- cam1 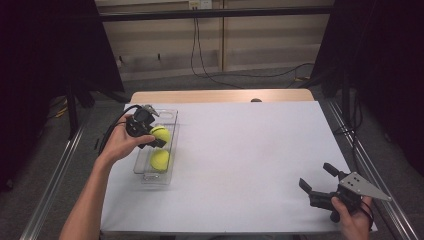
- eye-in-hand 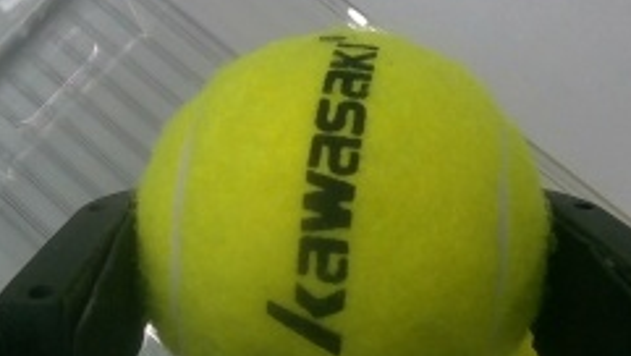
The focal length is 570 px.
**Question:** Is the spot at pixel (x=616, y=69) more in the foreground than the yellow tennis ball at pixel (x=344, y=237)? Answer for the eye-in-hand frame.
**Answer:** no

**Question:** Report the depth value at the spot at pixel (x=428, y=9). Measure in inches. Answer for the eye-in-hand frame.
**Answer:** approx. 8.0 inches

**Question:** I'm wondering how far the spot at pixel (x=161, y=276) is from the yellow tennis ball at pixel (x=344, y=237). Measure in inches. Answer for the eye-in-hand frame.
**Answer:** approx. 1.0 inches

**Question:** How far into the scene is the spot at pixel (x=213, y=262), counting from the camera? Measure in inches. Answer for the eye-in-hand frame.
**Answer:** approx. 2.4 inches

